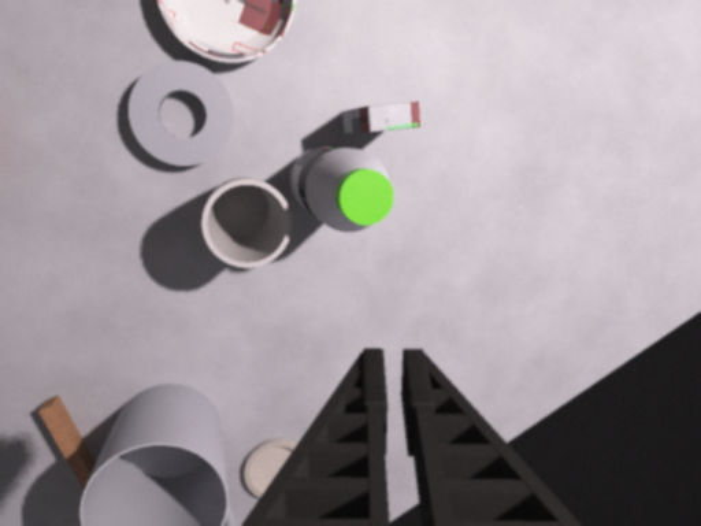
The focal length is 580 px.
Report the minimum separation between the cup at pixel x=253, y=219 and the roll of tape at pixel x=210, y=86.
1.9 cm
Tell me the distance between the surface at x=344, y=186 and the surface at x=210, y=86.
15.0 cm
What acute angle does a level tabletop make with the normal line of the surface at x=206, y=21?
90 deg
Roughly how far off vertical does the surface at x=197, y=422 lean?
3 deg
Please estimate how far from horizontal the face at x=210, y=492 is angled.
87 deg
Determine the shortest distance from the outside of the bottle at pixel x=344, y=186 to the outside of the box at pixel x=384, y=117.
1.4 cm
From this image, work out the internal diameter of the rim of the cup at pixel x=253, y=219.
4.8 cm
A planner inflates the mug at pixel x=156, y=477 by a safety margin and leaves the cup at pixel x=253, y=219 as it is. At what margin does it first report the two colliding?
11.4 cm
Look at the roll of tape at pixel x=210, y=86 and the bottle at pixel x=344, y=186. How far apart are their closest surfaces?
5.0 cm
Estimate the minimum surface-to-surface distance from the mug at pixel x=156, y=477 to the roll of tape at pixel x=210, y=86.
16.7 cm
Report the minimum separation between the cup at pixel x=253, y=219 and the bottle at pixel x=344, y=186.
1.2 cm
